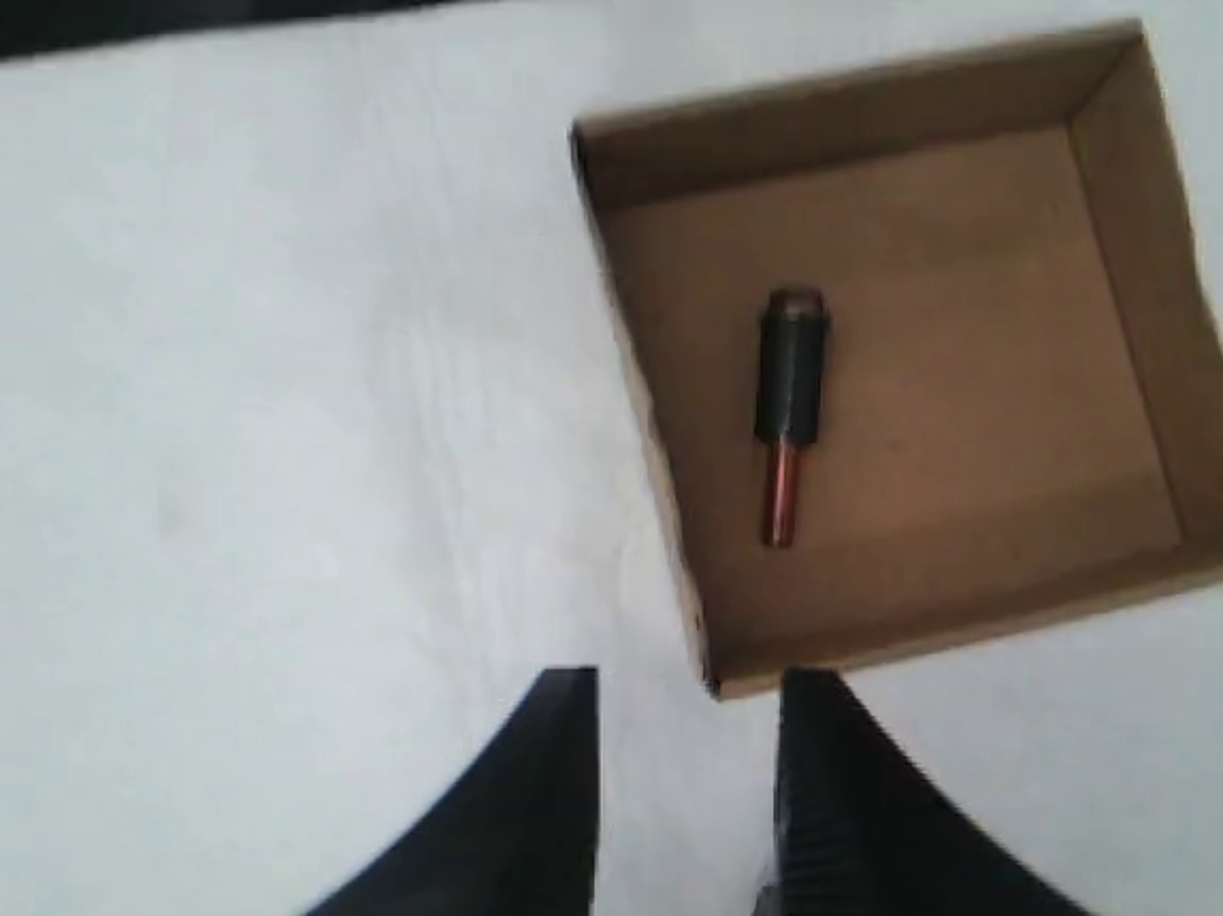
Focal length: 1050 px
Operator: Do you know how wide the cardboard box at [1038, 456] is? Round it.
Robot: 16 centimetres
